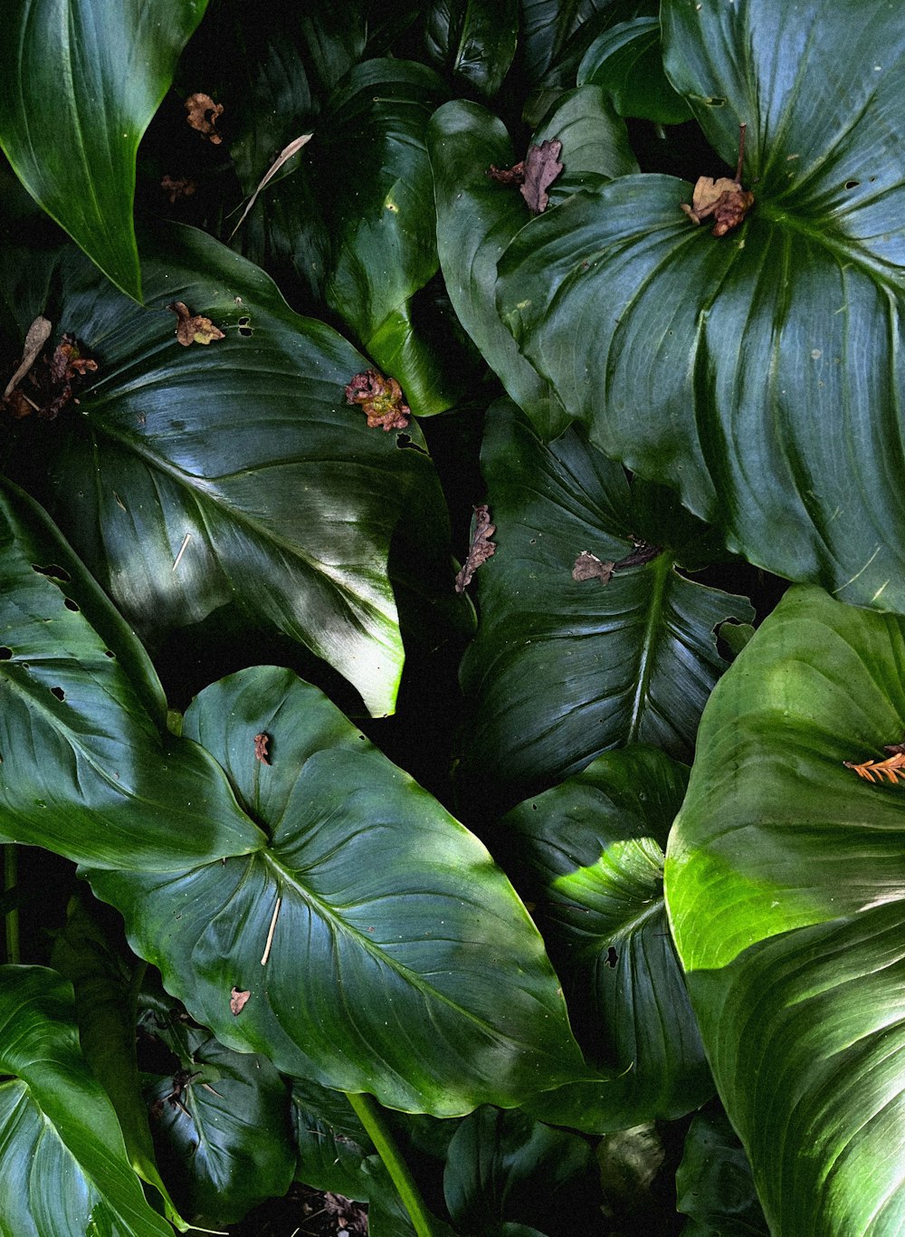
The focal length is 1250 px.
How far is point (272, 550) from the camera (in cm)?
79.3
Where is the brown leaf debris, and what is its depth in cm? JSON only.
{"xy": [721, 198], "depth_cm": 63.4}
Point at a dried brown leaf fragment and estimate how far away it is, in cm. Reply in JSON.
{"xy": [478, 547], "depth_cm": 84.8}
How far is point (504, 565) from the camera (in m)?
0.844
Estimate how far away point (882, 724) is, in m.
0.663
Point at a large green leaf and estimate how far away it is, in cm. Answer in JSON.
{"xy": [351, 919], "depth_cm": 74.0}
